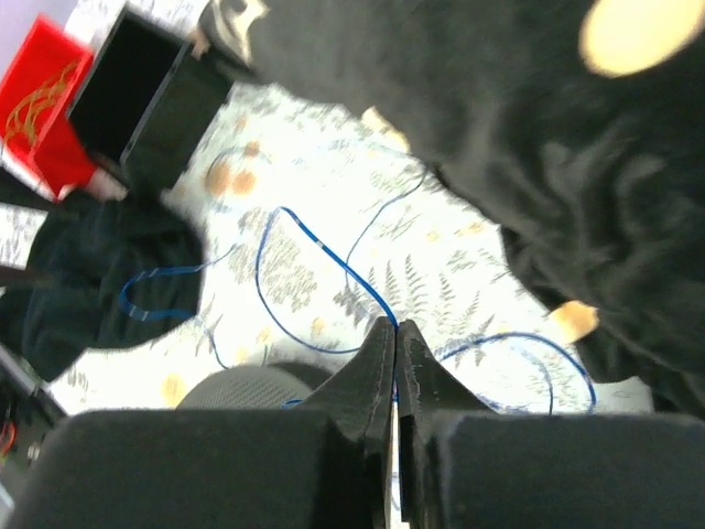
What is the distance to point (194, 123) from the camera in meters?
0.555

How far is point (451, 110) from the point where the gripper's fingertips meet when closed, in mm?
186

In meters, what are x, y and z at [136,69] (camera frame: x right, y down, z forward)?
(-0.250, -0.226, 0.579)

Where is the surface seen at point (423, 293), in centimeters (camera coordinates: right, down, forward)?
(6.6, 2.7, 43.3)

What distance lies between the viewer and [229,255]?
0.533 m

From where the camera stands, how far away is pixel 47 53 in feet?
2.013

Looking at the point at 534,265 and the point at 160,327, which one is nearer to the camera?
the point at 534,265

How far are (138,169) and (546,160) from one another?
43.1 cm

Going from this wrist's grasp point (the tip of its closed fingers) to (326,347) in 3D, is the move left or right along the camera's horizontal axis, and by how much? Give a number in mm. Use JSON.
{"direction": "left", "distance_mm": 38}

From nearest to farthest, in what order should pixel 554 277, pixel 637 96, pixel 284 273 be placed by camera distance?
pixel 637 96 → pixel 554 277 → pixel 284 273

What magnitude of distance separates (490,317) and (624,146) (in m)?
0.214

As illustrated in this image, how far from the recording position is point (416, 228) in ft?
1.460

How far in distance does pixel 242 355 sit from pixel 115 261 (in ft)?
0.571

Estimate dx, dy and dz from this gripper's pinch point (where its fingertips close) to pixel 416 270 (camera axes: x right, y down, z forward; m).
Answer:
(0.046, -0.014, 0.291)

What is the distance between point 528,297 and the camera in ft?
1.287

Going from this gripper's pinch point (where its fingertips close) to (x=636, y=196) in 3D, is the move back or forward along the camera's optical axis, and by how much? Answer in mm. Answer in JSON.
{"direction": "forward", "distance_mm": 78}

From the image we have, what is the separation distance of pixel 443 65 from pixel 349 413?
0.243 m

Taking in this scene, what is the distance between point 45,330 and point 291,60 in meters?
0.406

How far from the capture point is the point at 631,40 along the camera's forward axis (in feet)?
0.638

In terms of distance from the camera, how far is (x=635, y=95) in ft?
0.662

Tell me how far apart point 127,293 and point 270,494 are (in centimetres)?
55.4

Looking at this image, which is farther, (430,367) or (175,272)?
(175,272)

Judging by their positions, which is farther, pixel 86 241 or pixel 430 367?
pixel 86 241

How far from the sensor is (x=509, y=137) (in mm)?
264

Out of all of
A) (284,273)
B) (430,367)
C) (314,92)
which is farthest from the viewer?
(284,273)

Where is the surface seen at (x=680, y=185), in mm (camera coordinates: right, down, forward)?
(154, -37, 208)

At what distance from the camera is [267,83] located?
0.538 m
